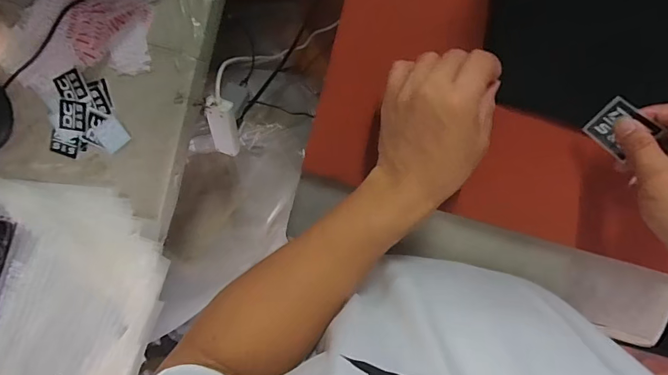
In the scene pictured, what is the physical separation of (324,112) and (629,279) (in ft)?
1.121

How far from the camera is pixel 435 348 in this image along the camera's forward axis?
23.5 centimetres

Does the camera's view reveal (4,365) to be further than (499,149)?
Yes

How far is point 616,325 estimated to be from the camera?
0.422 meters

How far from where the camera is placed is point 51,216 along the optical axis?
1.846 feet

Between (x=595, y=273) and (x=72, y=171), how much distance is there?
2.130 ft

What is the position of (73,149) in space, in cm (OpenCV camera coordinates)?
(-35.6, -5.3, 55.7)

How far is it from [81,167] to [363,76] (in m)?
0.419

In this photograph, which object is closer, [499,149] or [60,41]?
[499,149]

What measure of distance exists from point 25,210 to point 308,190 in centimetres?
42.9

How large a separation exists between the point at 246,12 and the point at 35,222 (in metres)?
0.873

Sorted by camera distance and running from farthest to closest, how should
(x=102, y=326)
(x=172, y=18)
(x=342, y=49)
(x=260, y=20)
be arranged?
1. (x=260, y=20)
2. (x=102, y=326)
3. (x=172, y=18)
4. (x=342, y=49)

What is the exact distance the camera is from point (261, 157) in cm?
94.8

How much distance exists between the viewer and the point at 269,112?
104.6 centimetres

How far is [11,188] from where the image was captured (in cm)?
56.7

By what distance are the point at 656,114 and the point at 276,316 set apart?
0.328 m

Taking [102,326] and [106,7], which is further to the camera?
[102,326]

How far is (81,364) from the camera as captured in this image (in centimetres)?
59.0

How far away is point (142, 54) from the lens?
524 mm

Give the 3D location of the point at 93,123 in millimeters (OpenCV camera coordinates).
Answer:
(-322, -85, 544)

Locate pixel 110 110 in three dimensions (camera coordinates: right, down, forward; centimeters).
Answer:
(-29.8, -10.3, 54.3)

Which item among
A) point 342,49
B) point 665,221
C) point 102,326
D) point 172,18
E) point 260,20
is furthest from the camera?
point 260,20

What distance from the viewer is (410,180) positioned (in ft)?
1.012
